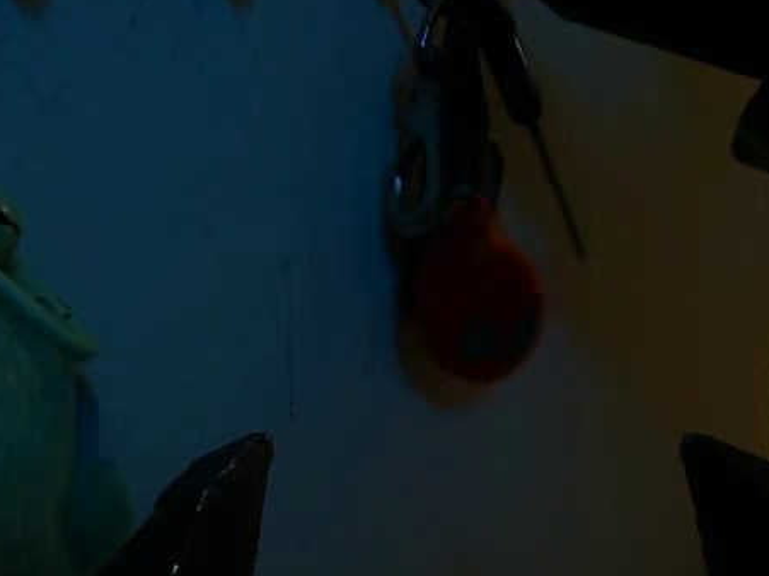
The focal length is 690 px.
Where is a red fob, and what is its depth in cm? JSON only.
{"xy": [471, 300], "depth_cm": 19.0}
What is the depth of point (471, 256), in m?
0.184
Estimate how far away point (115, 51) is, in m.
0.132
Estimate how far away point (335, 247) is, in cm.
17.9
